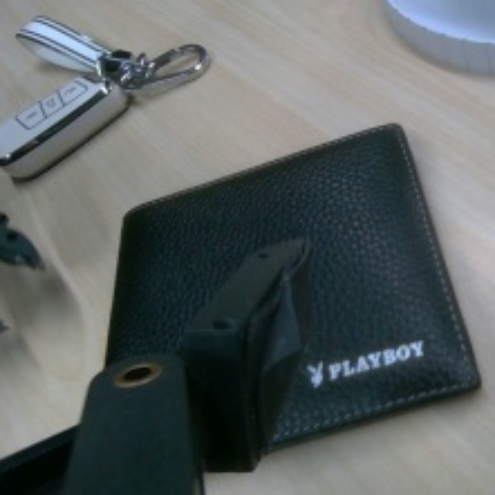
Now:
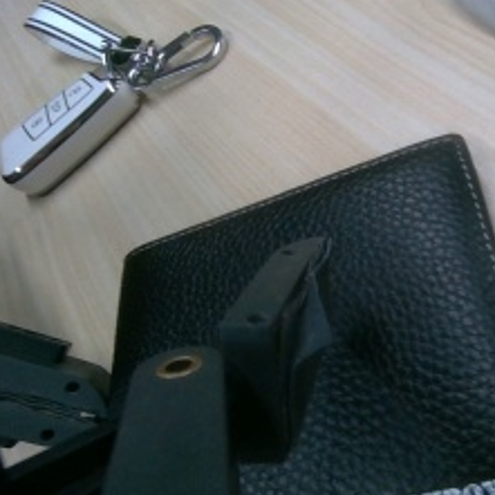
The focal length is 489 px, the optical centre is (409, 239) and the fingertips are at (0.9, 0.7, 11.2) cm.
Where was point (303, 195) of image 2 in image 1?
[271, 169]
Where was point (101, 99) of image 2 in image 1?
[95, 98]
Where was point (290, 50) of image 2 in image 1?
[265, 67]
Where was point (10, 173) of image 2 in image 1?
[1, 157]
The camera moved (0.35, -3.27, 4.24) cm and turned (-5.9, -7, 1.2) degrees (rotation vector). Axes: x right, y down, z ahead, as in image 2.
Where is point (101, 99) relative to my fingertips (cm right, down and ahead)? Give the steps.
In image 1: (95, 98)
Lens distortion: small
Corrected for the turn = (95, 98) rotated by (5.9, 7, -1.2) degrees = (162, 59)
Shift in x = 162 − 101 = 61 px
Pixels from centre = 162 − 409 = -247 px
Depth = (focal length × move right − pixels from centre × move ahead) ÷ shift = (489 × 0.35 − (-247) × 4.24) ÷ 61 = (171.15 − (-1047.28)) ÷ 61 = 1218.43 ÷ 61 = 20.0 cm
Right of the camera = (x − centre x) × depth ÷ focal length = (101 − 409) × 20.0 ÷ 489 = -12.6 cm
Down from the camera = (y − centre y) × depth ÷ focal length = (99 − 239) × 20.0 ÷ 489 = -5.7 cm
Offset = (right, down, depth) − fingertips = (-12.6, -5.7, 20.0) − (0.9, 0.7, 11.2) = (-13.5, -6.4, 8.8) cm
Between the fingers? no
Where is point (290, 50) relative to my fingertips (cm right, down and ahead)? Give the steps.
In image 1: (265, 67)
Lens distortion: small
Corrected for the turn = (265, 67) rotated by (5.9, 7, -1.2) degrees = (319, 17)
Shift in y = 17 − 50 = -33 px
Pixels from centre = 17 − 239 = -222 px
Depth = (focal length × move down − pixels from centre × move ahead) ÷ shift = (489 × (-3.27) − (-222) × 4.24) ÷ (-33) = (-1599.03 − (-941.28)) ÷ (-33) = -657.75 ÷ (-33) = 19.9 cm
Right of the camera = (x − centre x) × depth ÷ focal length = (290 − 409) × 19.9 ÷ 489 = -4.8 cm
Down from the camera = (y − centre y) × depth ÷ focal length = (50 − 239) × 19.9 ÷ 489 = -7.7 cm
Offset = (right, down, depth) − fingertips = (-4.8, -7.7, 19.9) − (0.9, 0.7, 11.2) = (-5.7, -8.4, 8.7) cm
Between the fingers? no
